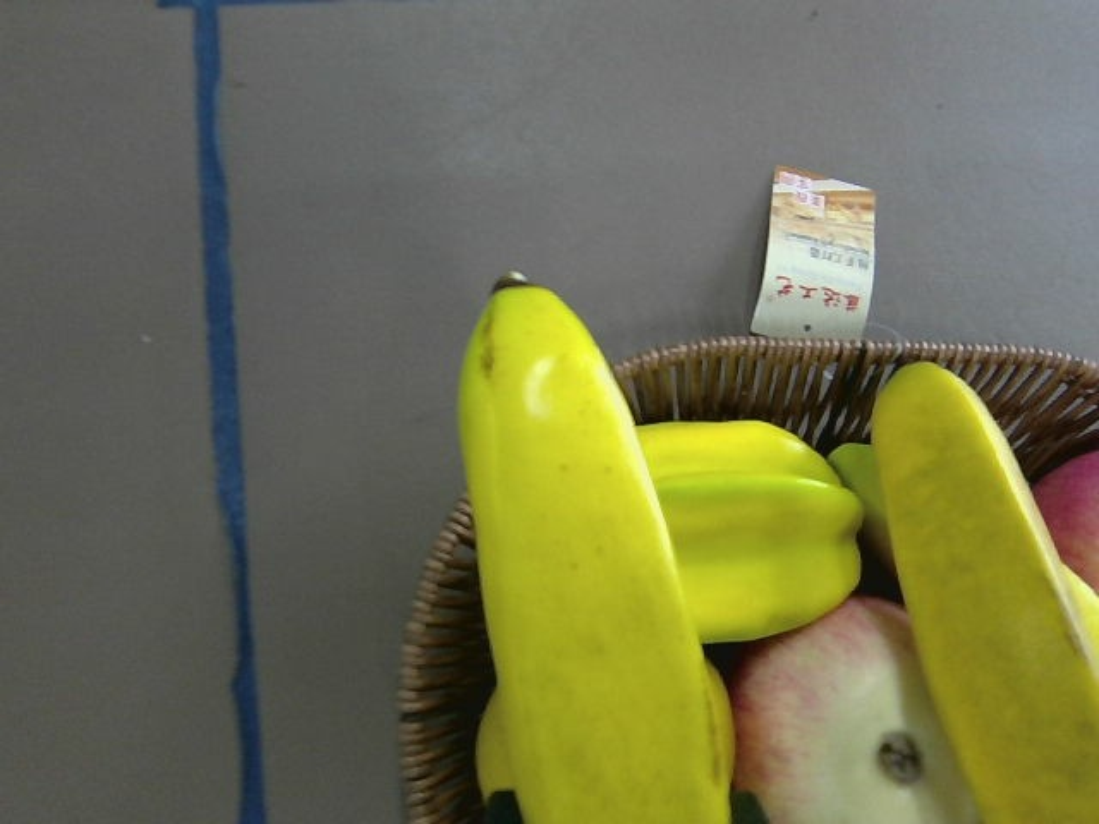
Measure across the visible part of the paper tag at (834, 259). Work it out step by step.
Actual span ≈ 4.2 cm
Opposite edges: (768, 249), (873, 266)
Span in the image = sqrt((873 - 768)^2 + (266 - 249)^2) = 106 px
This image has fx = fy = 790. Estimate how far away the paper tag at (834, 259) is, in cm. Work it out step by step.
Distance from the camera = focal length * actual span / span in the image = 790 * 4.2 / 106 = 31.3 cm
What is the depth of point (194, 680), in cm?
27.2
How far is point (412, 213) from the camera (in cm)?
30.1
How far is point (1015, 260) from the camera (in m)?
0.325
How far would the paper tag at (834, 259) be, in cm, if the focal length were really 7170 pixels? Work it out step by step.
Distance from the camera = focal length * actual span / span in the image = 7170 * 4.2 / 106 = 284.1 cm
